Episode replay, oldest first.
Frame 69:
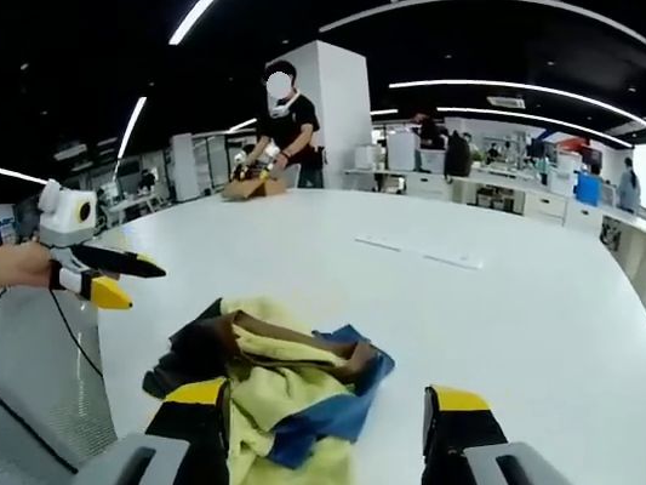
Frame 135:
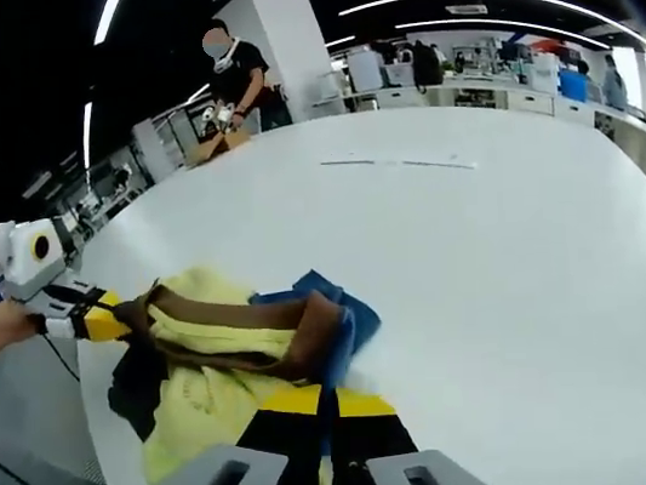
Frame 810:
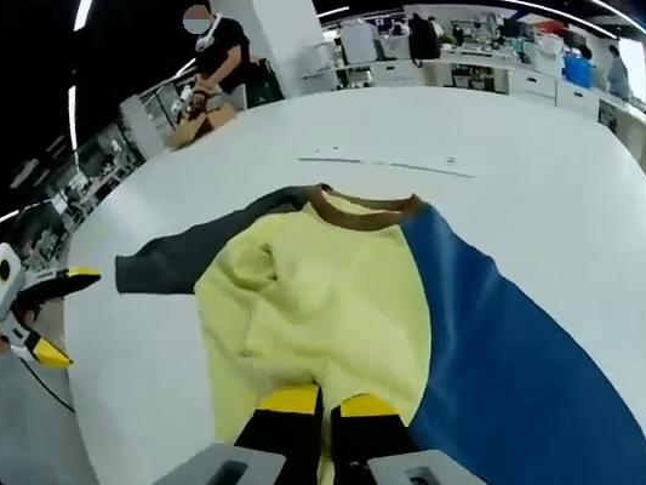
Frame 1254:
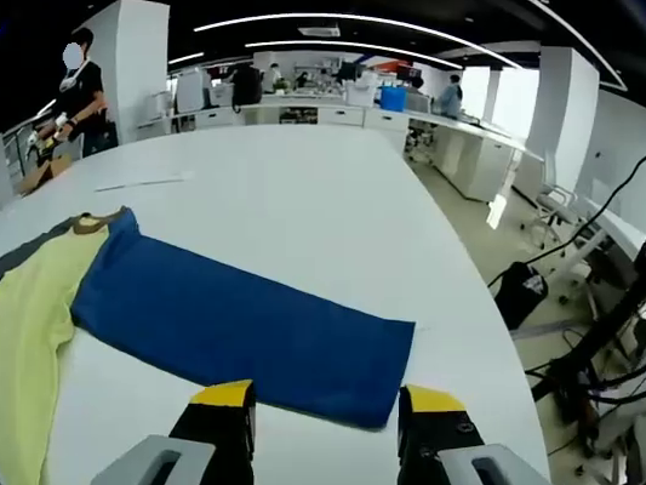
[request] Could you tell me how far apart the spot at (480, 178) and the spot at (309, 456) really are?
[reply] approximately 280.0 cm
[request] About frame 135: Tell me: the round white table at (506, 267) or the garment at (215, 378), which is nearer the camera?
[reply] the garment
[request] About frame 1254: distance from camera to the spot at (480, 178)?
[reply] approximately 224.1 cm
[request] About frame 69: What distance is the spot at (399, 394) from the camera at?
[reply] approximately 20.2 cm
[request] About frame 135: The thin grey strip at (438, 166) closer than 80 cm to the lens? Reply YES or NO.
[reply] YES
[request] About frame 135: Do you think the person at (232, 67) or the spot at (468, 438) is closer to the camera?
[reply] the spot at (468, 438)
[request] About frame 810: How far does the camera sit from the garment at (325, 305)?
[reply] approximately 16.6 cm
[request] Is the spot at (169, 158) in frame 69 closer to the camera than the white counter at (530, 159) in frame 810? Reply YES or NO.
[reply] NO
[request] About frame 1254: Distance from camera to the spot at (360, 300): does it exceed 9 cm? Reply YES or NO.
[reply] YES
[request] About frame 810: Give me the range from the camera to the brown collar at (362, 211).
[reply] approximately 27.6 cm
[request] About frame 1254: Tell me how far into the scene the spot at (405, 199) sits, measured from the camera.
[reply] approximately 40.1 cm
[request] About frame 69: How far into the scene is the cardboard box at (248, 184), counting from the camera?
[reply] approximately 132.2 cm
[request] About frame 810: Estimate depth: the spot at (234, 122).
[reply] approximately 103.2 cm
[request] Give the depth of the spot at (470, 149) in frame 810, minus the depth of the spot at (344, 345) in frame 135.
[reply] 22.0 cm
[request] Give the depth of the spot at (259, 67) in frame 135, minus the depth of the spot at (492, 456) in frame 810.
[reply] 115.3 cm
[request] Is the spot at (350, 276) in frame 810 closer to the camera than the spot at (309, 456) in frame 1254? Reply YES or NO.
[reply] NO
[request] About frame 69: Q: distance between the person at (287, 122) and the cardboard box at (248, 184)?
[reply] approximately 55.9 cm
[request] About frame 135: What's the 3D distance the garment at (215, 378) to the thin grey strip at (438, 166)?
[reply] approximately 38.6 cm
